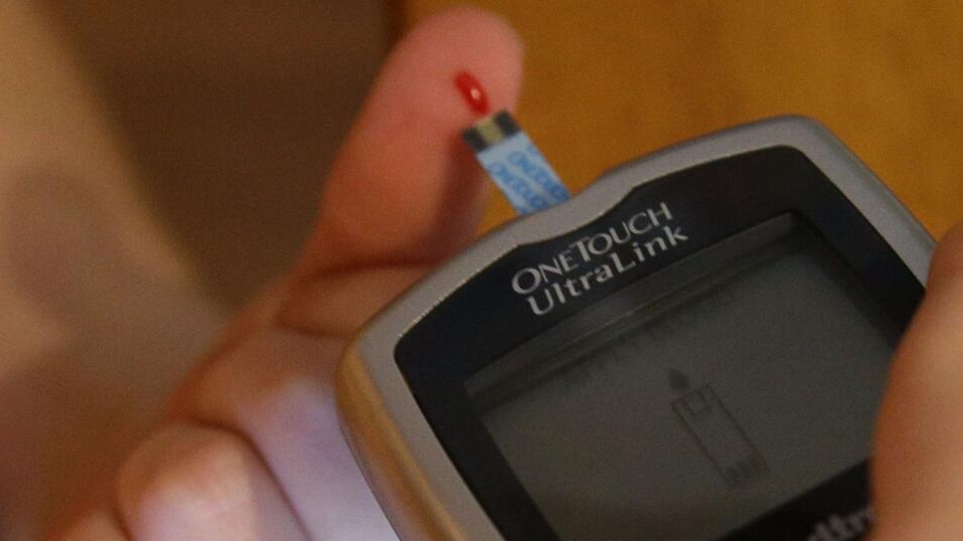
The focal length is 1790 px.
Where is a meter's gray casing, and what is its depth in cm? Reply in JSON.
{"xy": [430, 469], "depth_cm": 17.8}
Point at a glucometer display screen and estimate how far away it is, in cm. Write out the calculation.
Location: (692, 400)
Opposite edges: (529, 491), (873, 302)
Apparent size = √((873 - 529)² + (491 - 302)²) = 393 px
Physical size ≈ 4.1 cm
Depth = focal length · physical size / apparent size = 1790 · 4.1 / 393 = 18.7 cm
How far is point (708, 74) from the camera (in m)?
0.247
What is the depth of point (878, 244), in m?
0.194
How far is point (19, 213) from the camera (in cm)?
27.5
